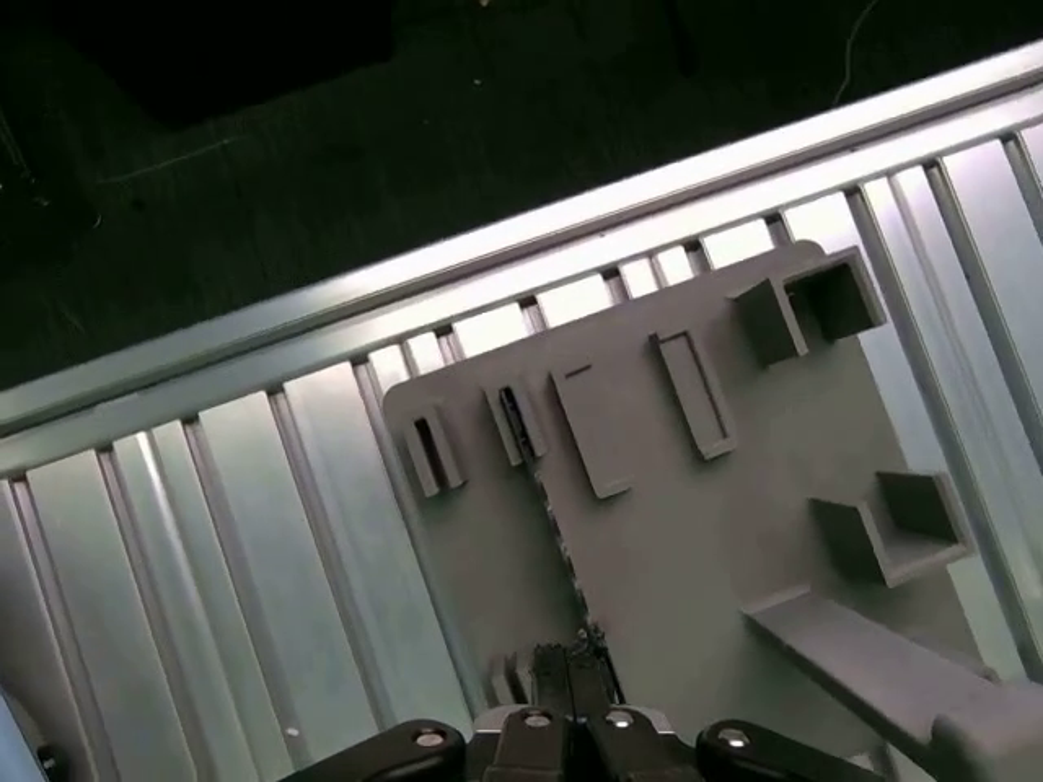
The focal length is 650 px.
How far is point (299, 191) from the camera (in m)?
1.127
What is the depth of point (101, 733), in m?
0.274
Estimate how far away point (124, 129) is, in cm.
112.2
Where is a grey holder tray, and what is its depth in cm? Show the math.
Pixel: (714, 447)
Edge pixels: (460, 628), (905, 468)
Apparent span = √((905 − 460)² + (628 − 468)²) = 473 px
Actual span ≈ 20.6 cm
Distance = focal length × actual span ÷ apparent span = 650 × 20.6 ÷ 473 = 28.3 cm
